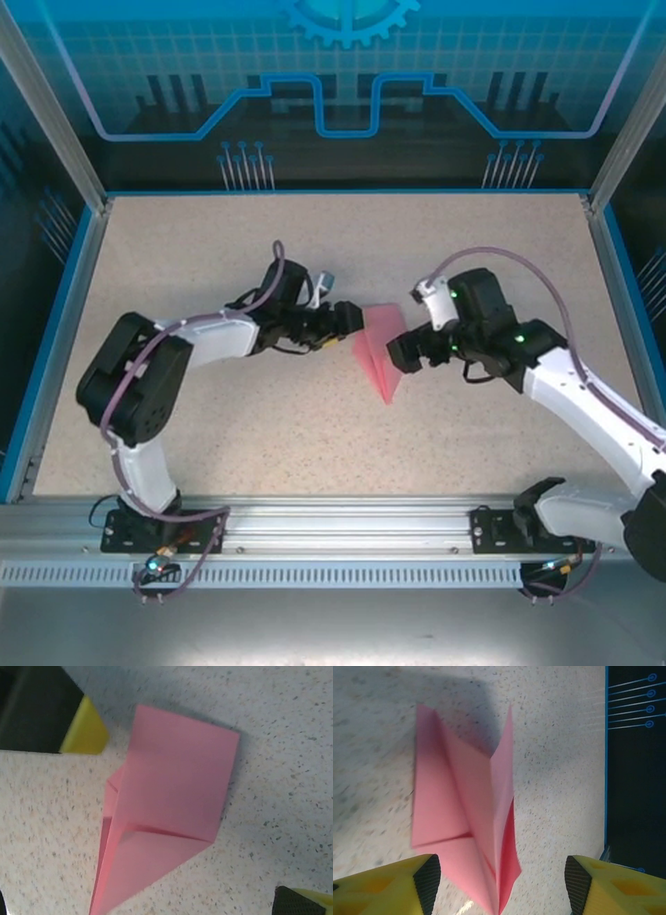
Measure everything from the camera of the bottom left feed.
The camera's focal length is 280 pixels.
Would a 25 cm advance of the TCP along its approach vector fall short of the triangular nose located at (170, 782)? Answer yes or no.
no

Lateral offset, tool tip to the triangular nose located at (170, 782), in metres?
For the triangular nose located at (170, 782): 0.028 m right.

